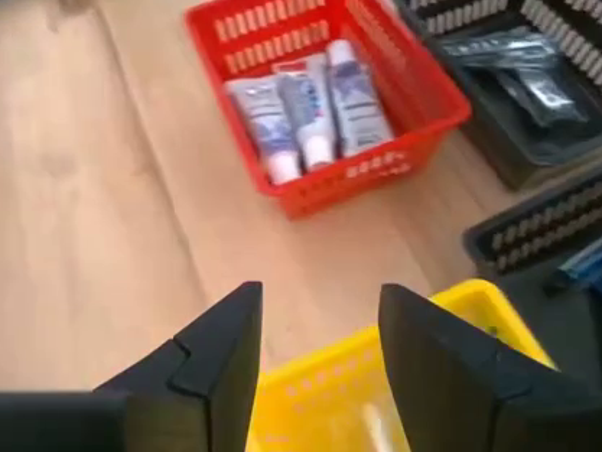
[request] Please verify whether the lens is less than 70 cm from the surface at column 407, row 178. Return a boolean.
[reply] true
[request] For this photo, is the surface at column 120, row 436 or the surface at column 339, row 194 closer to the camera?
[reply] the surface at column 120, row 436
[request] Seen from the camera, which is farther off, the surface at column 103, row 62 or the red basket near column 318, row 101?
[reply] the surface at column 103, row 62
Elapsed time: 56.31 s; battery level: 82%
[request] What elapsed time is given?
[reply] The elapsed time given is 56.31 s.
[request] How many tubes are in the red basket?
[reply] Three tubes
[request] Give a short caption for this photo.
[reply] Plastic baskets on a wooden surface
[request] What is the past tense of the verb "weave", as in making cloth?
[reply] Wove
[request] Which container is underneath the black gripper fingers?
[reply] The yellow basket is underneath the gripper fingers.
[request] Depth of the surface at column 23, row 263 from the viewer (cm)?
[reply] approx. 28.2 cm
